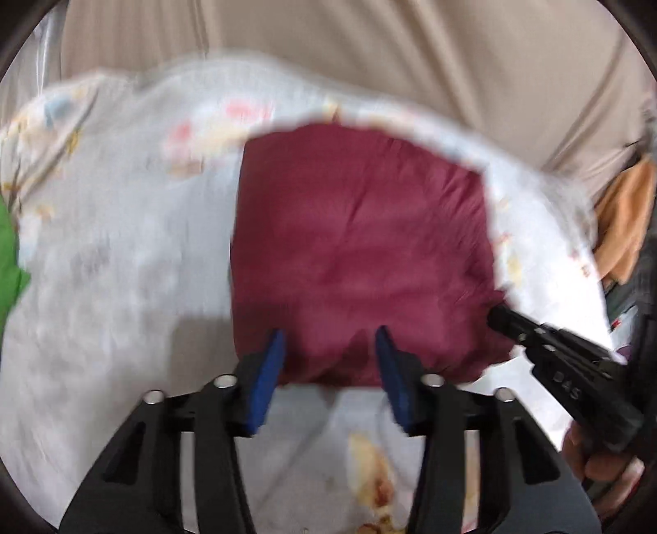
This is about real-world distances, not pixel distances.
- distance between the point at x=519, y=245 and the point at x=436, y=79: 37.9 cm
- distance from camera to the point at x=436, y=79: 38.3 cm
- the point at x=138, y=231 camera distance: 23.8 cm
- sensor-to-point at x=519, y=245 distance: 38.1 cm
